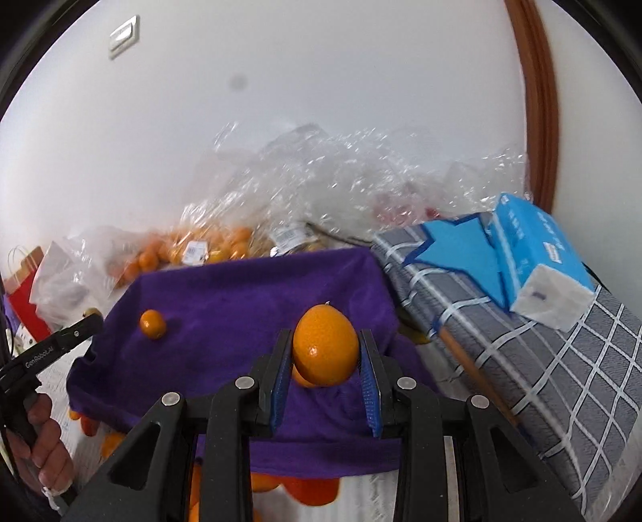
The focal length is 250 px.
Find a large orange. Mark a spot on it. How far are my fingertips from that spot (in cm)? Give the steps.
Where the fingertips would meet: at (327, 341), depth ≈ 12.9 cm
Large orange: at (325, 349), depth ≈ 10.1 cm
Forward = object depth - fingertip depth = 10.1 - 12.9 = -2.8 cm
Right of the fingertips ≈ -0.1 cm
Down from the fingertips ≈ -0.4 cm
Distance = √(forward² + right² + down²) = √((-2.8)² + (-0.1)² + (-0.4)²) = 2.8 cm
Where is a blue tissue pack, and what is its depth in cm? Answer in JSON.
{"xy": [538, 261], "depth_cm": 13.7}
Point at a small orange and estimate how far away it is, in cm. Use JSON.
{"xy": [153, 323], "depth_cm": 21.7}
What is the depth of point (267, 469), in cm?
11.3
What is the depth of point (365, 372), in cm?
9.4
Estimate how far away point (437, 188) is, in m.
0.342
